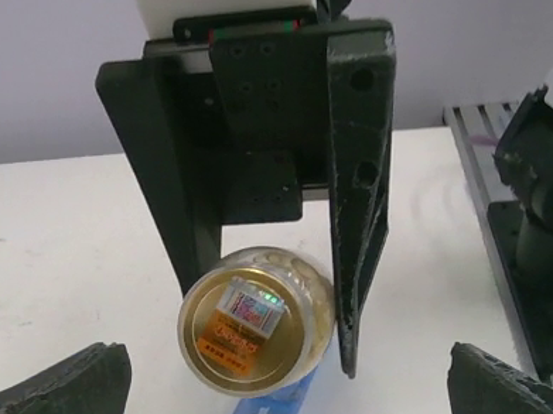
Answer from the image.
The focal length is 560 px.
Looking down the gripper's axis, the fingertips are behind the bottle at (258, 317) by 1.3 centimeters.
